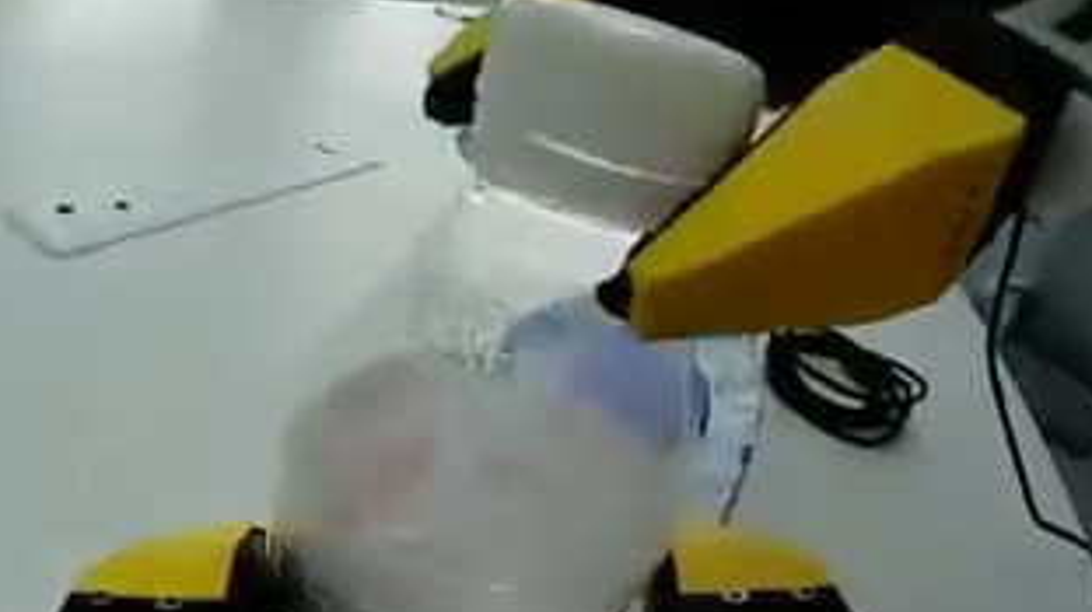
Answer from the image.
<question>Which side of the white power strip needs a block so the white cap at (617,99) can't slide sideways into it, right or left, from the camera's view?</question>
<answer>right</answer>
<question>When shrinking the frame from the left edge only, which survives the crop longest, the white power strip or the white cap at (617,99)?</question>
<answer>the white cap</answer>
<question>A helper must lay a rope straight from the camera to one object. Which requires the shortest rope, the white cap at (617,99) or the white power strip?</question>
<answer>the white cap</answer>
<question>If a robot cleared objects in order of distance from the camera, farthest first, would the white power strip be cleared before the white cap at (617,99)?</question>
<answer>yes</answer>
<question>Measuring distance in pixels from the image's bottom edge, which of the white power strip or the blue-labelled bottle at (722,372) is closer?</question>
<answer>the blue-labelled bottle</answer>
